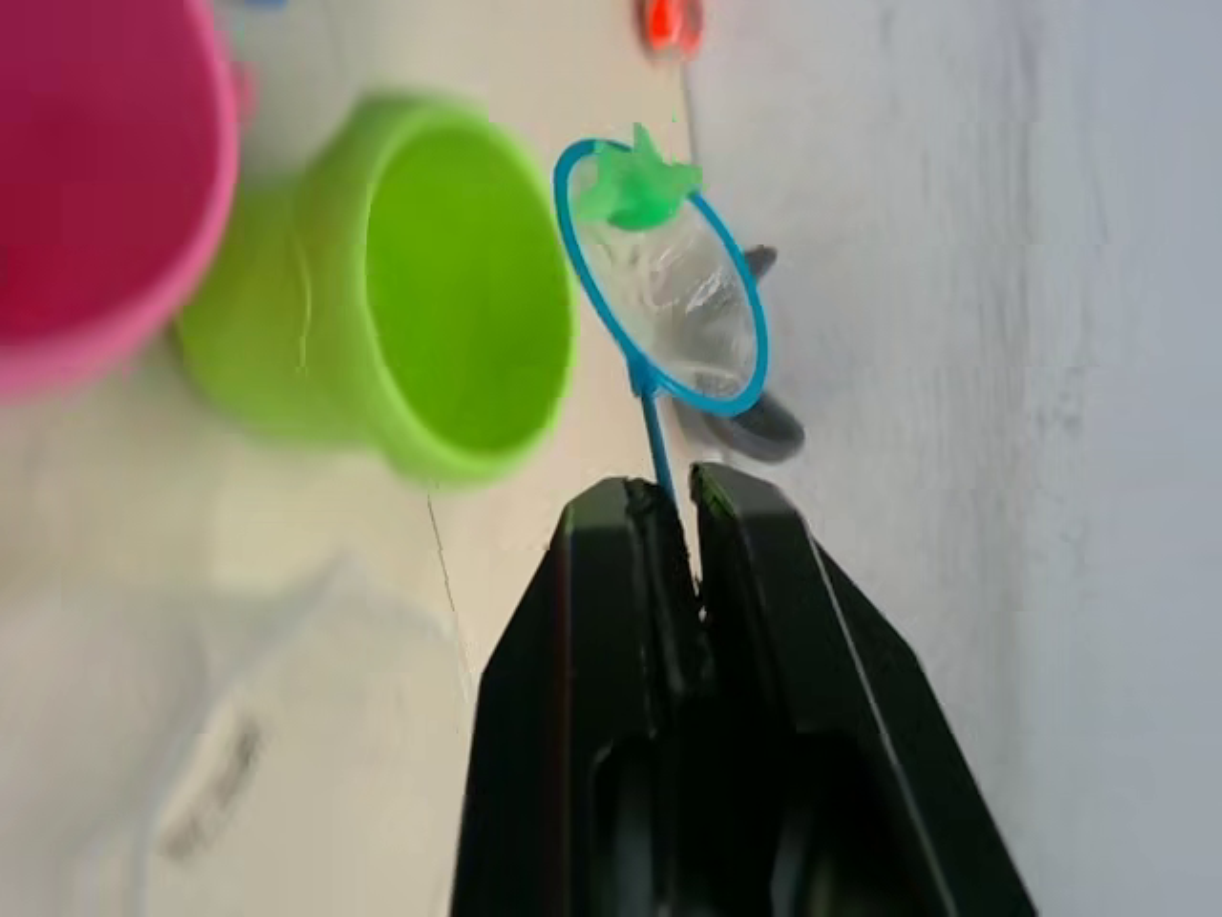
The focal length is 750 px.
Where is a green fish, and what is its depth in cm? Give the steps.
Pixel: (642, 190)
Edges: (594, 158), (672, 217)
Size in pixels = sqrt((672 - 594)^2 + (217 - 158)^2) = 98 px
True size ≈ 2.5 cm
Distance = focal length * true size / size in pixels = 750 * 2.5 / 98 = 19.1 cm
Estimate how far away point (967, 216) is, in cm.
58.6
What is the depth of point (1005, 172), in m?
0.561
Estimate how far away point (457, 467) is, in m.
0.220
